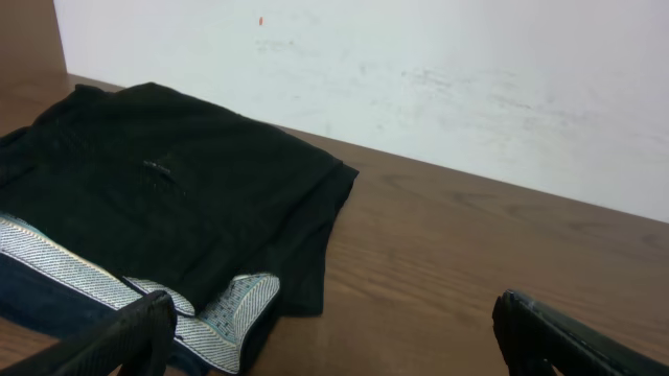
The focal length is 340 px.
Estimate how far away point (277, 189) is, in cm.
31.9
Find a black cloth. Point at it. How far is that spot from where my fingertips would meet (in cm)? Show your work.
Where the fingertips would meet: pixel (333, 308), depth: about 9.5 cm
Black cloth: pixel (170, 187), depth: about 28.2 cm
Forward = object depth - fingertip depth = 28.2 - 9.5 = 18.7 cm
Right of the fingertips: about -13.7 cm
Down from the fingertips: about -3.5 cm
Straight-line distance = sqrt(forward^2 + right^2 + down^2) = sqrt(18.7^2 + (-13.7)^2 + (-3.5)^2) = 23.4 cm
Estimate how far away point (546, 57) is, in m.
0.513
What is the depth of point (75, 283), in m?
0.217
